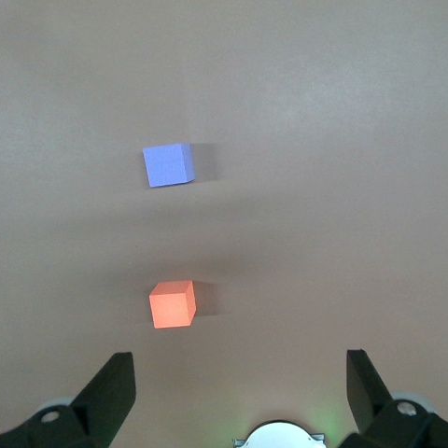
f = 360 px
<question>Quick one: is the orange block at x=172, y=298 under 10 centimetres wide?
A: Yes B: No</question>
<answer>A</answer>
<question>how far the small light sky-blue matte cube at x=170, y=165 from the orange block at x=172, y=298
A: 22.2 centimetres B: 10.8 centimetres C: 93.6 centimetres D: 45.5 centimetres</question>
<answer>A</answer>
